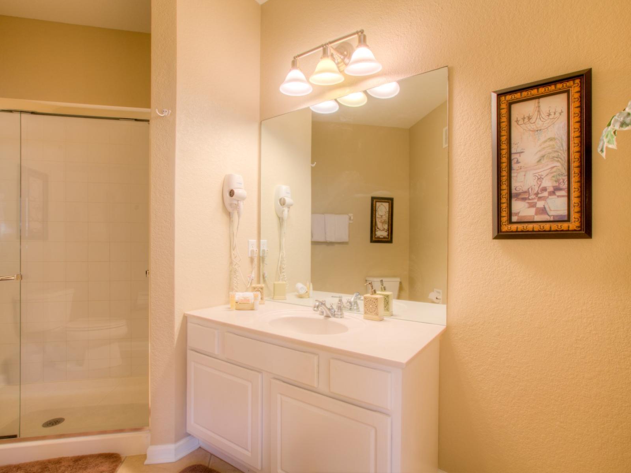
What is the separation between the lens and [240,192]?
6.64 feet

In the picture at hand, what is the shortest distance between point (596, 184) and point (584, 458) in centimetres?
105

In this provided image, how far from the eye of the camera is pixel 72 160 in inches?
92.3

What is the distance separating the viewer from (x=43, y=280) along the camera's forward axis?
2.29 m

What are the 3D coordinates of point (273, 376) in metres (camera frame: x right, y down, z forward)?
(-0.19, 0.63, 1.46)

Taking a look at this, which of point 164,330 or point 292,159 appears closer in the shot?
point 164,330

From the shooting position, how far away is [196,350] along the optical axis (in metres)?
1.79

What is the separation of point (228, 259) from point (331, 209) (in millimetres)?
744

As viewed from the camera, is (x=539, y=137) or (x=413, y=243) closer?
(x=539, y=137)

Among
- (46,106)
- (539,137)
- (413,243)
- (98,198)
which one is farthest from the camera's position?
(98,198)

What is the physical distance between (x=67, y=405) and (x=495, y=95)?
9.99 ft

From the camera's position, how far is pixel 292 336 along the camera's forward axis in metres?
1.39

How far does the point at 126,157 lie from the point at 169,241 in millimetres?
1063

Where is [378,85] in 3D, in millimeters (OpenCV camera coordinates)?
(347, -836, 1797)

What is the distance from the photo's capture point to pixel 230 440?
1.61 metres

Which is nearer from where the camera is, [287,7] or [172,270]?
[172,270]

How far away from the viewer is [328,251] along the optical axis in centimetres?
199

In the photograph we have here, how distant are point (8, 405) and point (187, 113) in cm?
210

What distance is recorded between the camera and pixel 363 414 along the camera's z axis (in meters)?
1.18

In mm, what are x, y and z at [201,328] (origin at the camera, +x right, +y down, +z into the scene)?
(-619, 497, 1758)

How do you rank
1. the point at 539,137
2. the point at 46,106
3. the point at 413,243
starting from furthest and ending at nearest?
the point at 46,106 > the point at 413,243 > the point at 539,137

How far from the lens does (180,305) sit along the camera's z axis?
1.82m

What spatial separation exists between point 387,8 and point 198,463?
8.70ft
